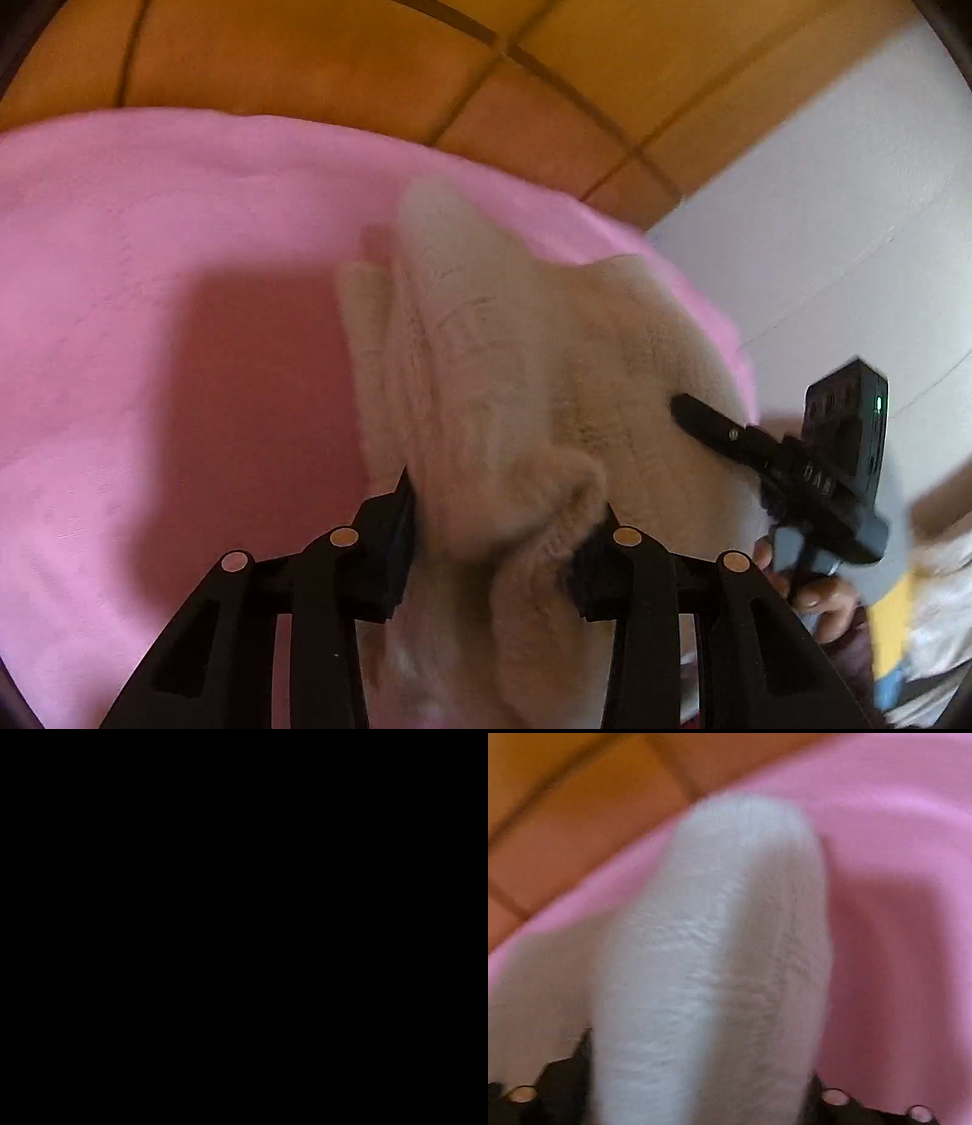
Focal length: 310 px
Point (612, 849) has a depth from the camera of 0.464 m.
In this image, the depth of point (499, 894) is roughly 0.437 m.
In camera coordinates, point (538, 915) has a depth of 0.434 m.
Along the camera's viewing axis, point (922, 900) is 0.188 m out.
The straight-line distance between point (922, 900) and point (612, 849) is 0.435 m.
